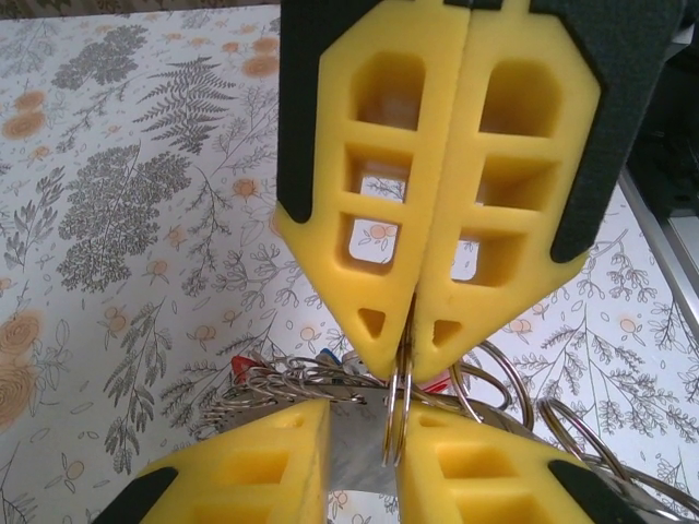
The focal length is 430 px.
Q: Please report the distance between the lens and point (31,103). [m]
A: 0.433
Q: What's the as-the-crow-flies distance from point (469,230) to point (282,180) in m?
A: 0.032
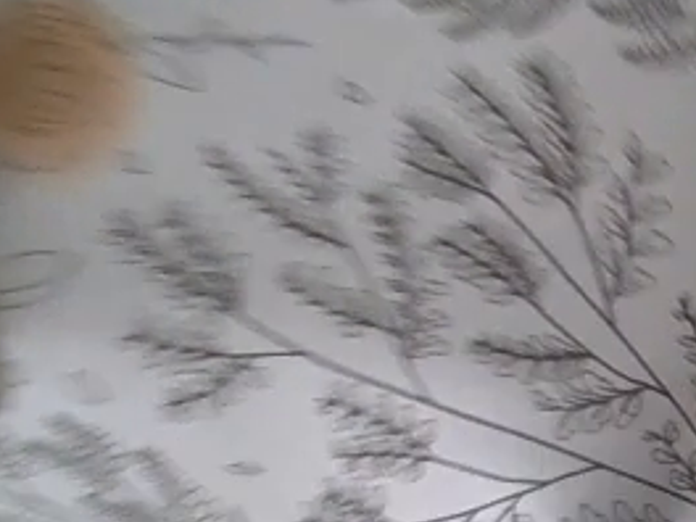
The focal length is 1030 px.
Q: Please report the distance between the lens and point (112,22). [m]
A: 0.170
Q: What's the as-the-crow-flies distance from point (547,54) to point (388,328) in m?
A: 0.046
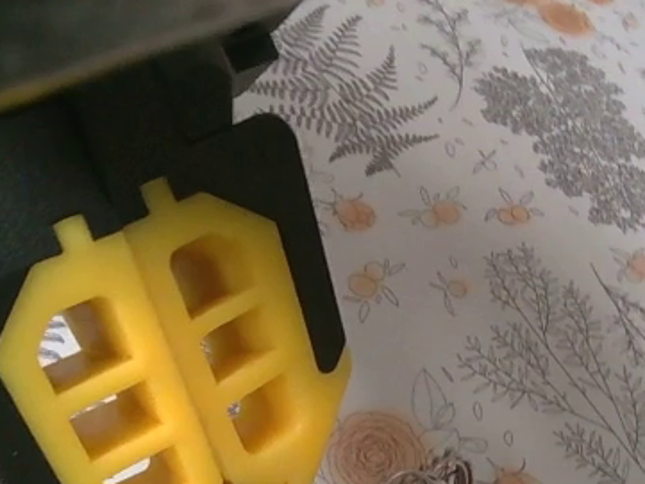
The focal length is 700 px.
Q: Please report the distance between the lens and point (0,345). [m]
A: 0.079
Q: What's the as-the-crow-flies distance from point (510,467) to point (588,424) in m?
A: 0.041
